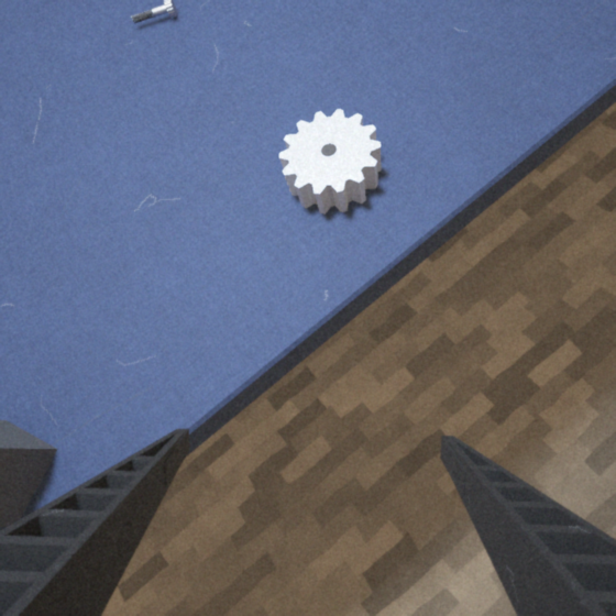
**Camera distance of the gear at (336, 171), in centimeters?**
20.8 centimeters

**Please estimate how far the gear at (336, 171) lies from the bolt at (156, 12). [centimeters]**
20.5 centimeters

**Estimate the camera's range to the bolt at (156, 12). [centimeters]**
29.4 centimeters

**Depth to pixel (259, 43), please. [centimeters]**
27.5 centimeters

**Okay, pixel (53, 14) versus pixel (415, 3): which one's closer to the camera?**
Pixel (415, 3)

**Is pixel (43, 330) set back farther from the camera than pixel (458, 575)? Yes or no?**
No

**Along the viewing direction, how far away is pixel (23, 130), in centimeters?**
28.9 centimeters

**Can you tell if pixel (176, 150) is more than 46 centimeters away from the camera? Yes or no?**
No

